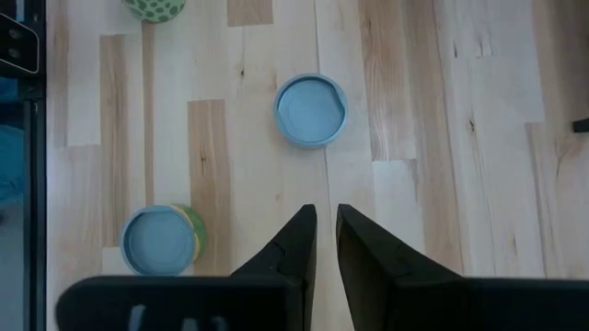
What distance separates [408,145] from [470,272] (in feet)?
0.439

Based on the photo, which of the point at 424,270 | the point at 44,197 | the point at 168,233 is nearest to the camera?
the point at 424,270

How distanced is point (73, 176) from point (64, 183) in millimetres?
11

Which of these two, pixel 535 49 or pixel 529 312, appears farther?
pixel 535 49

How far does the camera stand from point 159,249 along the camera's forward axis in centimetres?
25.7

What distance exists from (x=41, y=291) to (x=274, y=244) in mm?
330

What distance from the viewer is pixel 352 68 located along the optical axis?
0.298 m

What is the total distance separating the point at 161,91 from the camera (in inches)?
11.65

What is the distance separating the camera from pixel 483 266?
11.08 inches

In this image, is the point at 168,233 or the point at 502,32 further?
the point at 502,32

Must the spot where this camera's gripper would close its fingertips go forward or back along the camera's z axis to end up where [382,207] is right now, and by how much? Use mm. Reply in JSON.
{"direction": "forward", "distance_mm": 178}

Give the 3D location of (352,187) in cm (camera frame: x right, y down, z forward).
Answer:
(4.9, 1.9, 28.8)

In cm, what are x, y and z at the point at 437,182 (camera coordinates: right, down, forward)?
(13.2, 1.4, 28.9)

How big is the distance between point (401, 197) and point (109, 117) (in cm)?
29.7

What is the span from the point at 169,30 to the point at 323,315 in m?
0.318

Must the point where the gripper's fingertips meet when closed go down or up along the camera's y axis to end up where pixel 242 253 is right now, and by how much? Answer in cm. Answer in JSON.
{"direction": "down", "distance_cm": 6.3}

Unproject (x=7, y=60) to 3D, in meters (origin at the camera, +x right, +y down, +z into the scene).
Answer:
(-0.252, -0.093, 0.255)

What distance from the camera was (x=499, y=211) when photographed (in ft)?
0.938

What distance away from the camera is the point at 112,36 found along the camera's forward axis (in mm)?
300

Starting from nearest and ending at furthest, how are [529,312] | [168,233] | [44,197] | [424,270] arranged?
[529,312], [424,270], [168,233], [44,197]

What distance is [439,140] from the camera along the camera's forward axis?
0.957ft

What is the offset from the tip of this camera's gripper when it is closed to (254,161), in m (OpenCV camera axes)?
(-0.055, -0.025, 0.181)

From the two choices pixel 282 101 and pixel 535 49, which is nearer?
pixel 282 101

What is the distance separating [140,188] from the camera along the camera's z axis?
289mm

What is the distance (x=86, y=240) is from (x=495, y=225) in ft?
1.290

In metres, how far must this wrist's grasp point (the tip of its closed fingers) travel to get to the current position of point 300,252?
0.041

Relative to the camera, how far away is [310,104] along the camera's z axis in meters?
0.269
